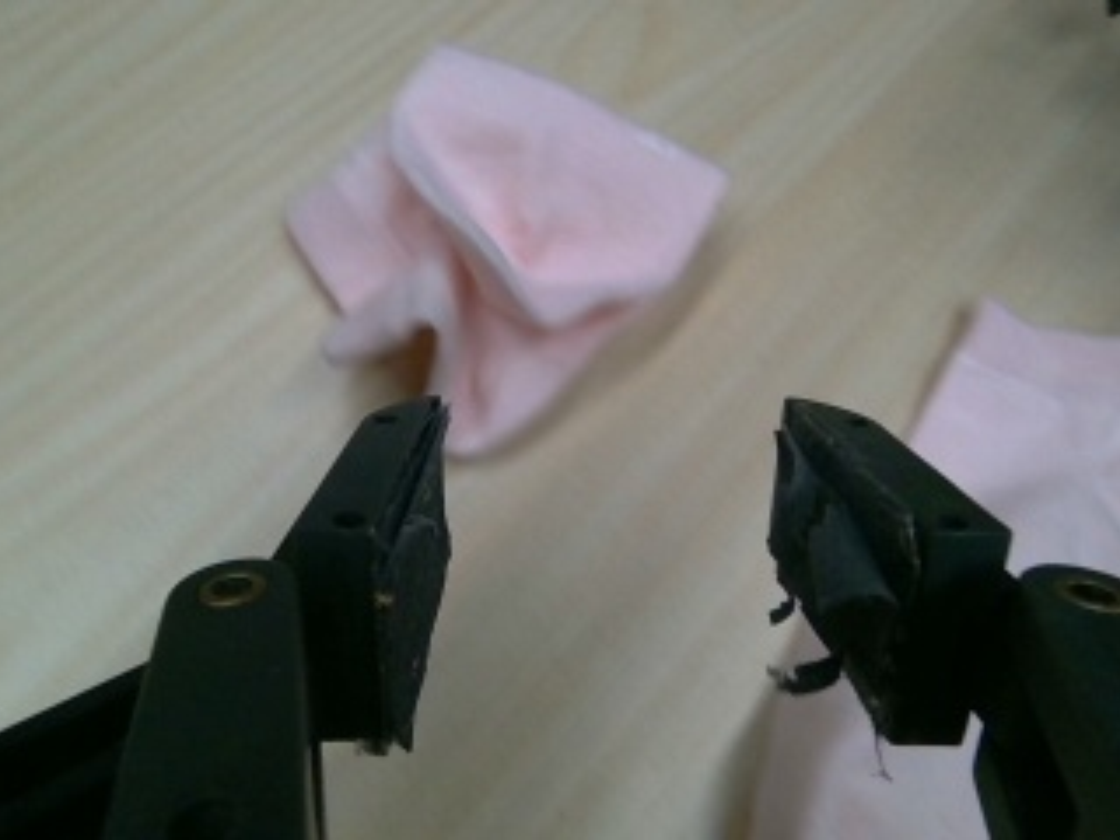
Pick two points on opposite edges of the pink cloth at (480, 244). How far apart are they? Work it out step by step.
Physical size ≈ 8.2 cm
Edge pixels: (378, 356), (603, 112)
Size in pixels = √((603 - 378)² + (356 - 112)²) = 332 px
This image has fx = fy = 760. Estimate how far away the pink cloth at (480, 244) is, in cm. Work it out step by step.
Distance from the camera = focal length · physical size / size in pixels = 760 · 8.2 / 332 = 18.8 cm
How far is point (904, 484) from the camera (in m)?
0.08
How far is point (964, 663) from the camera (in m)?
0.07
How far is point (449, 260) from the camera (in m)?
0.17
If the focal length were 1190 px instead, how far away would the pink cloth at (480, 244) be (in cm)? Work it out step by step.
Distance from the camera = focal length · physical size / size in pixels = 1190 · 8.2 / 332 = 29.4 cm
